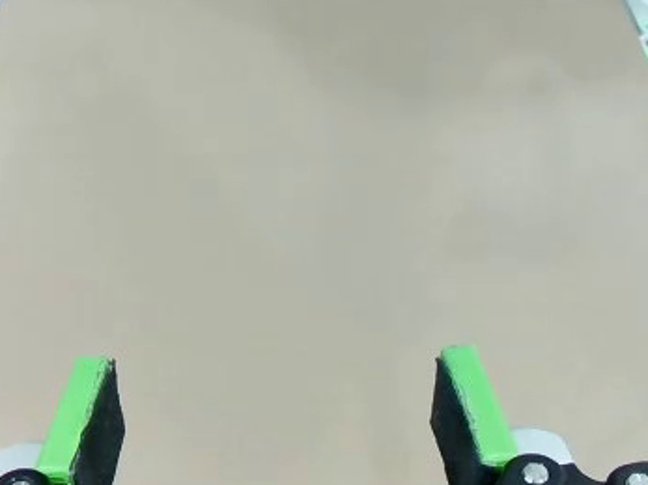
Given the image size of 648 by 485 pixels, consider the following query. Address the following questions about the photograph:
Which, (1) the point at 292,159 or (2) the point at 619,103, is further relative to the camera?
(2) the point at 619,103

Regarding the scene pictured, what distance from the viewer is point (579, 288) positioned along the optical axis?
0.423 metres

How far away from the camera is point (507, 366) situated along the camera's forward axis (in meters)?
0.389

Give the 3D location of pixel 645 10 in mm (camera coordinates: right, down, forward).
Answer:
(446, -309, 822)

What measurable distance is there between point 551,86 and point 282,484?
0.377m

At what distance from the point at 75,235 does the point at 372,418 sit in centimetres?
21.7

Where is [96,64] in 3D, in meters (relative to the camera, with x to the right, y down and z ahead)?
(-0.179, -0.140, 0.502)

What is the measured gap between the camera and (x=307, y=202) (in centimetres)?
44.4

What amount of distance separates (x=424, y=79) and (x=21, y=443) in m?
0.387

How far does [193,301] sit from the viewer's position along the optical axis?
39.7cm

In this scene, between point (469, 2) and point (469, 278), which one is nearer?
point (469, 278)

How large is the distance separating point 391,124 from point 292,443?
244 mm

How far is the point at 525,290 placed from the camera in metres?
0.419

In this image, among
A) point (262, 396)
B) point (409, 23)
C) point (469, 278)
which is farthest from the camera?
point (409, 23)

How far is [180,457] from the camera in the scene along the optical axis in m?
0.345

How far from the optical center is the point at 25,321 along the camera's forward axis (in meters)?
0.378

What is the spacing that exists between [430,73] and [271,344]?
261 mm

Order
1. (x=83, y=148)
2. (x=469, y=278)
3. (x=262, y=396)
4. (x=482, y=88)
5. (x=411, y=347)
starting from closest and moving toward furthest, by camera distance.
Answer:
(x=262, y=396) → (x=411, y=347) → (x=469, y=278) → (x=83, y=148) → (x=482, y=88)

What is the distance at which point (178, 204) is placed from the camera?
43.4 centimetres

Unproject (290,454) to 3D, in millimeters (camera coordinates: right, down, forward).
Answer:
(-17, 114, 352)

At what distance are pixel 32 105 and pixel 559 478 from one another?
476 mm

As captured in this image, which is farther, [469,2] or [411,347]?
[469,2]

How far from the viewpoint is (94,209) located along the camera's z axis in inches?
16.79
